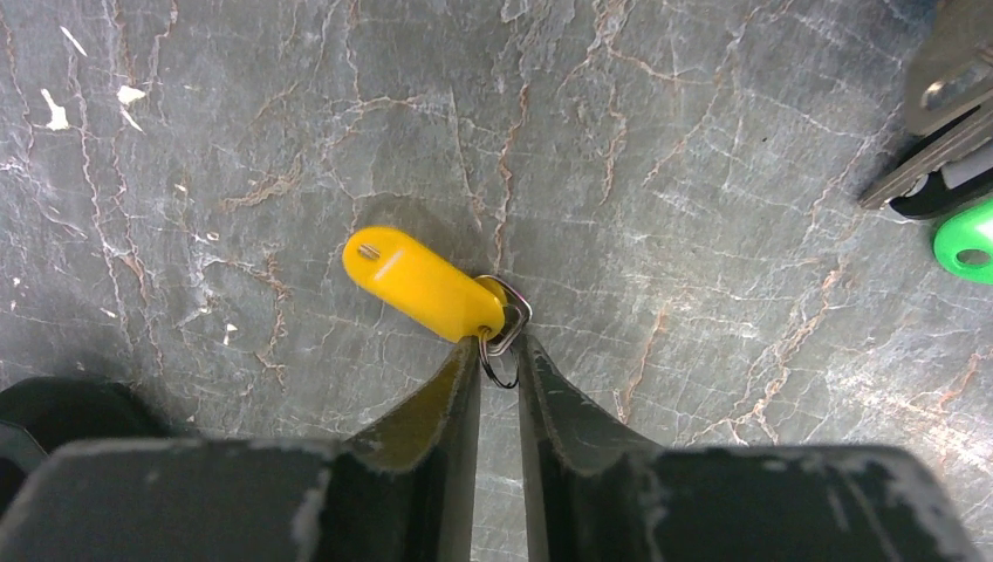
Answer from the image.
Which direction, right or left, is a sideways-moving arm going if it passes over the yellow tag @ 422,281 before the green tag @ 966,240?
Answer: right
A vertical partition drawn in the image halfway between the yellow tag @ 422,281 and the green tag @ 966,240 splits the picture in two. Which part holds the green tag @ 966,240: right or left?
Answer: right
